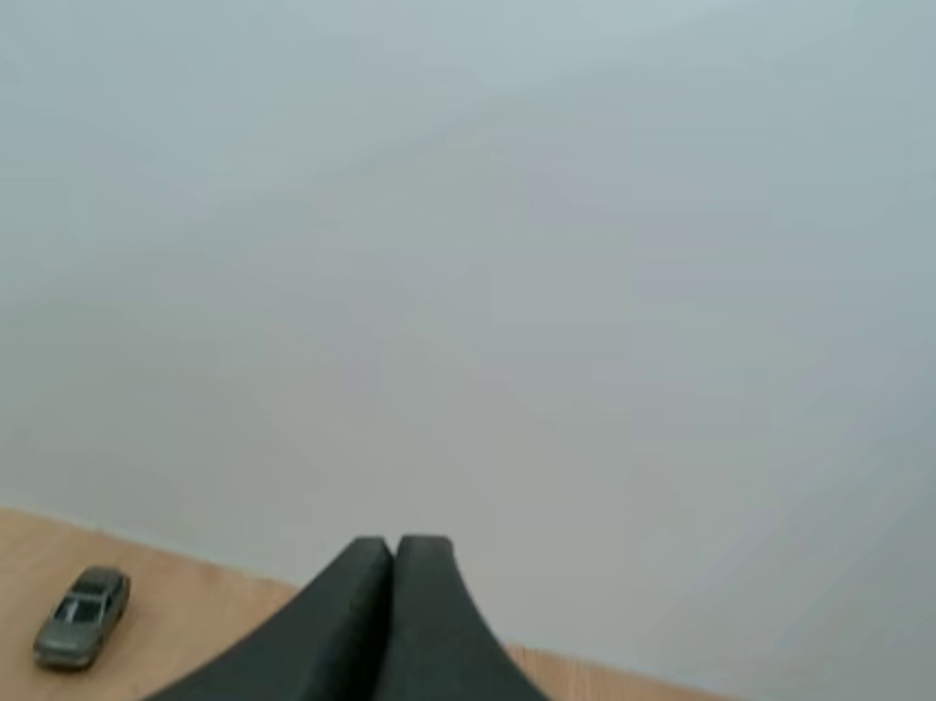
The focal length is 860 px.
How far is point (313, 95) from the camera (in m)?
0.440
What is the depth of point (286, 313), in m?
0.468
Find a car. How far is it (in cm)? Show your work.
Position in the image: (73, 638)
Edges: (58, 604), (108, 636)
Size in the image = sqrt((108 - 58)^2 + (636 - 604)^2) = 59 px
True size: about 2.8 cm
Distance = focal length * true size / size in the image = 860 * 2.8 / 59 = 40.8 cm
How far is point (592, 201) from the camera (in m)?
0.453
